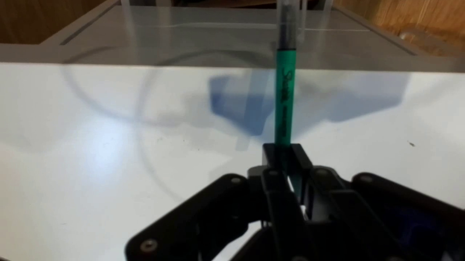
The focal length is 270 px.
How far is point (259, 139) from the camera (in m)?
0.206
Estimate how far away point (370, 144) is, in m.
0.218
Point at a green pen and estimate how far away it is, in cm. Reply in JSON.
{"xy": [288, 55], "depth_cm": 14.5}
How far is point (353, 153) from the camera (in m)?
0.223
